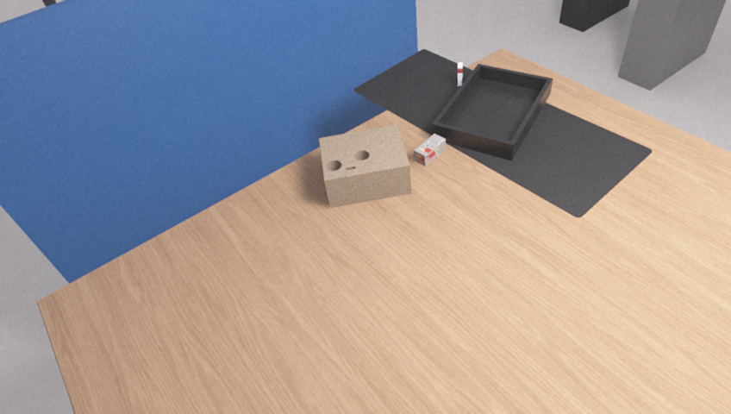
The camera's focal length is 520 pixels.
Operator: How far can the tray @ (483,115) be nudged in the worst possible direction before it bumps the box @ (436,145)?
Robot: About 1.2 centimeters
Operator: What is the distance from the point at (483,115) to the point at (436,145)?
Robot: About 15.2 centimeters
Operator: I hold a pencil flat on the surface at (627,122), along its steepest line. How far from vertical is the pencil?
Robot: About 90 degrees
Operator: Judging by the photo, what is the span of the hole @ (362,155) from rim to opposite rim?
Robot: About 2.8 centimeters
